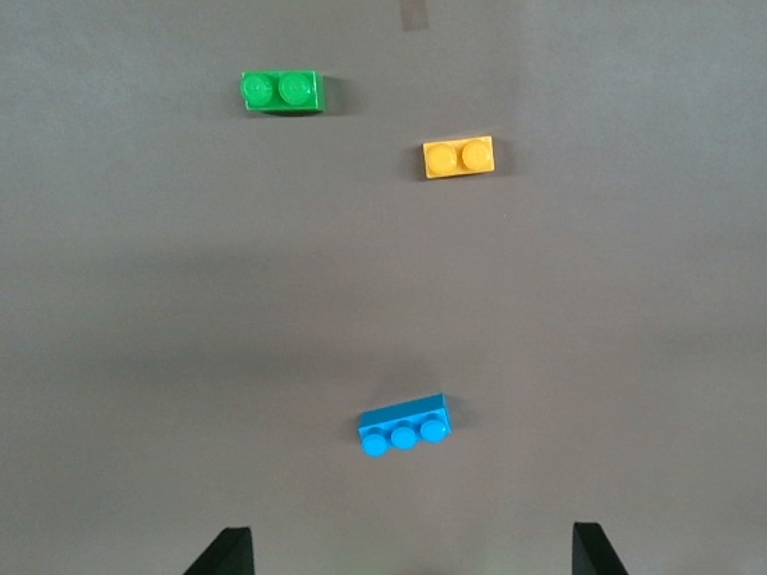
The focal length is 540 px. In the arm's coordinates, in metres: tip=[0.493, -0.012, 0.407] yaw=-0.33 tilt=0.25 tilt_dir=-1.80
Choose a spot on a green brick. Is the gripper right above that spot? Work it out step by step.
Green brick: at (267, 91)
Spot straight below the gripper: (427, 256)
Error right in the picture: about -0.129 m
Error up in the picture: about 0.155 m
Picture right, in the arm's axes = (cos(yaw), sin(yaw)) = (cos(-0.33), sin(-0.33)) = (0.946, -0.324)
Picture up, in the arm's axes = (-sin(yaw), cos(yaw)) = (0.324, 0.946)
Move = error right * picture right + error up * picture up = -0.129 * (0.946, -0.324) + 0.155 * (0.324, 0.946) = (-0.072, 0.188) m
New position = tip + move = (0.493, -0.012) + (-0.072, 0.188) = (0.421, 0.176) m
Length of the move = sqrt((-0.072)^2 + 0.188^2) = 0.201 m
Lined up (within 0.02 m)? 0.201 >= 0.02, so no
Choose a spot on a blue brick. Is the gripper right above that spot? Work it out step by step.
Blue brick: at (415, 421)
Spot straight below the gripper: (427, 256)
Error right in the picture: about -0.018 m
Error up in the picture: about -0.169 m
Picture right, in the arm's axes = (cos(yaw), sin(yaw)) = (cos(-0.33), sin(-0.33)) = (0.946, -0.324)
Picture up, in the arm's axes = (-sin(yaw), cos(yaw)) = (0.324, 0.946)
Move = error right * picture right + error up * picture up = -0.018 * (0.946, -0.324) + (-0.169) * (0.324, 0.946) = (-0.072, -0.154) m
New position = tip + move = (0.493, -0.012) + (-0.072, -0.154) = (0.421, -0.166) m
Length of the move = sqrt((-0.072)^2 + (-0.154)^2) = 0.170 m
Lined up (within 0.02 m)? 0.170 >= 0.02, so no
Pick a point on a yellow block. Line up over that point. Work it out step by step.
Yellow block: at (460, 156)
Spot straight below the gripper: (427, 256)
Error right in the picture: about 0.033 m
Error up in the picture: about 0.099 m
Picture right, in the arm's axes = (cos(yaw), sin(yaw)) = (cos(-0.33), sin(-0.33)) = (0.946, -0.324)
Picture up, in the arm's axes = (-sin(yaw), cos(yaw)) = (0.324, 0.946)
Move = error right * picture right + error up * picture up = 0.033 * (0.946, -0.324) + 0.099 * (0.324, 0.946) = (0.063, 0.083) m
New position = tip + move = (0.493, -0.012) + (0.063, 0.083) = (0.556, 0.071) m
Length of the move = sqrt(0.063^2 + 0.083^2) = 0.104 m
Lined up before the move (within 0.02 m)? 0.104 >= 0.02, so no
